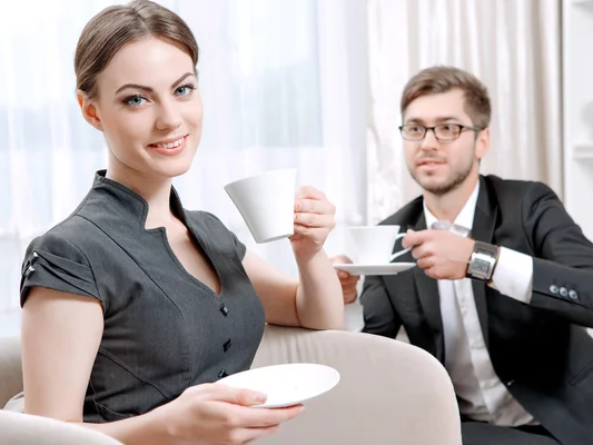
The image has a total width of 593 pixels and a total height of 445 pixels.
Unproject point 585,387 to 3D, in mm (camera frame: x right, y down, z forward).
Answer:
(708, 404, 2052)

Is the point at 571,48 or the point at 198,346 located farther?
the point at 571,48

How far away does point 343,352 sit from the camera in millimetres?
1627

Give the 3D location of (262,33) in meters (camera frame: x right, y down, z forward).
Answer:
(-0.11, -0.59, 2.63)

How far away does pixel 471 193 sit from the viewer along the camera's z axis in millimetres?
2300

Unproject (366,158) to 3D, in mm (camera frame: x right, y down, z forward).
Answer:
(240, -219, 2871)

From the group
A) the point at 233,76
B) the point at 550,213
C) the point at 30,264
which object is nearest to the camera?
the point at 30,264

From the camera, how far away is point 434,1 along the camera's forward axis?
291 centimetres

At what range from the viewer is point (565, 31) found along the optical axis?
284cm

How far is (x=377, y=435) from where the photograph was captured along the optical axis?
1540 mm

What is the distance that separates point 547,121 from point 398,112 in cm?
58

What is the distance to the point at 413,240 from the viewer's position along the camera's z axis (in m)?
1.98

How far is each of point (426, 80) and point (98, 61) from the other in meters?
1.21

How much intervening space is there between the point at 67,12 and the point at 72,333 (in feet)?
4.28

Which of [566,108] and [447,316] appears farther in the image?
[566,108]

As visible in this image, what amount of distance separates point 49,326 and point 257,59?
5.23 feet

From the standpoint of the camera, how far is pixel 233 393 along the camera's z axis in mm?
1095

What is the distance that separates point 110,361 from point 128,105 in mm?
407

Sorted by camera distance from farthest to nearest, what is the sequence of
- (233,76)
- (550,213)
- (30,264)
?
(233,76)
(550,213)
(30,264)

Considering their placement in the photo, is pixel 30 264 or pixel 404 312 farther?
pixel 404 312

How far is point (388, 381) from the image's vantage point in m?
1.56

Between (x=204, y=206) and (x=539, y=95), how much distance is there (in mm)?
1354

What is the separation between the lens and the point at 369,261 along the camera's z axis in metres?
1.91
